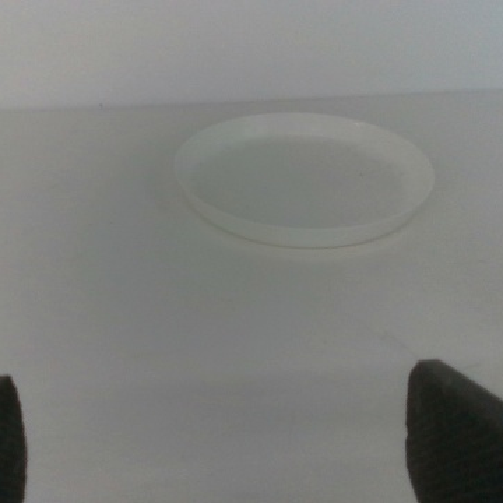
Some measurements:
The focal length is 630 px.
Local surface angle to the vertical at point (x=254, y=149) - 86 deg
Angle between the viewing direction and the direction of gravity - 56 deg
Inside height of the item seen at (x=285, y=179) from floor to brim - 1.5 cm
